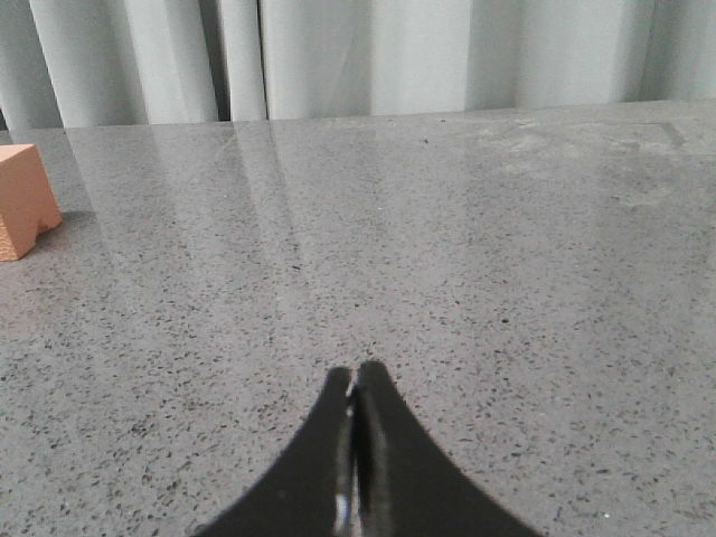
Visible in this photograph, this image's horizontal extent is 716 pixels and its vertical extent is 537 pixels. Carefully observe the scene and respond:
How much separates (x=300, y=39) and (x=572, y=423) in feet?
1.692

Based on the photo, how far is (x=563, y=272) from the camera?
303mm

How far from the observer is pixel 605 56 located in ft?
1.940

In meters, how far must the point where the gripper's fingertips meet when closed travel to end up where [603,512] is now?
0.106

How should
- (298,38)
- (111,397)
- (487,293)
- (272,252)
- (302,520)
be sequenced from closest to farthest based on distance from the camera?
(302,520), (111,397), (487,293), (272,252), (298,38)

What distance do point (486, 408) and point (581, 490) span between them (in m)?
0.045

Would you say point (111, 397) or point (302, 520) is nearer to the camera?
point (302, 520)

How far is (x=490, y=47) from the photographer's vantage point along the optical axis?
60.0 cm

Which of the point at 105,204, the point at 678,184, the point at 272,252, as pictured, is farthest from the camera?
the point at 105,204

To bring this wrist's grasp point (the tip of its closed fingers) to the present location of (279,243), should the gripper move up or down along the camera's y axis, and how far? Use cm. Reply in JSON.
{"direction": "up", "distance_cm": 4.0}

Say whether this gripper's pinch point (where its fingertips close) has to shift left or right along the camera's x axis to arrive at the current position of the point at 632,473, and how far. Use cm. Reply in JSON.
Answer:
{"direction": "right", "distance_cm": 9.0}

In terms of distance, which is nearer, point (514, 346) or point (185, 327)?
point (514, 346)

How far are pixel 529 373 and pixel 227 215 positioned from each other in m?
0.253

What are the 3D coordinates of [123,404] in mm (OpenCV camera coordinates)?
(-97, 62, 233)

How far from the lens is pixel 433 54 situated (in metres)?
0.602

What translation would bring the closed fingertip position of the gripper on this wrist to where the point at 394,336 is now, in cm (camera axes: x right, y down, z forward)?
(1.6, 0.6, 14.5)

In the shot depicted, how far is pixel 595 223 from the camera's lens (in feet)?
1.164

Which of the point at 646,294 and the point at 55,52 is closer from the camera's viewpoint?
the point at 646,294

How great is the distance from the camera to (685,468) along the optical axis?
0.186 m

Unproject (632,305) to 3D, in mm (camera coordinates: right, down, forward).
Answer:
(136, 25, 271)

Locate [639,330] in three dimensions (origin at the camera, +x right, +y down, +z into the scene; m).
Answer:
(0.130, 0.034, 0.254)

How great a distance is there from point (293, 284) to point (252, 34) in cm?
40.0

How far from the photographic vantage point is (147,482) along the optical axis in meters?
0.196

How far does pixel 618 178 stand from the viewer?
1.369 feet

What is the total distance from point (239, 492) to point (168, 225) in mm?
249

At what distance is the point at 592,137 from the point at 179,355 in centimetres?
42.4

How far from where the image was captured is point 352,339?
262 mm
